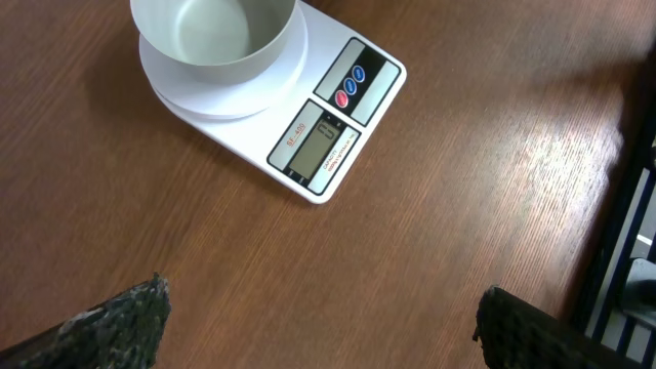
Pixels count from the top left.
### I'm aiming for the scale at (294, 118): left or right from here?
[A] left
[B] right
[A]

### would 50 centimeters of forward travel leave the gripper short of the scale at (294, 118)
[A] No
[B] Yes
[A]

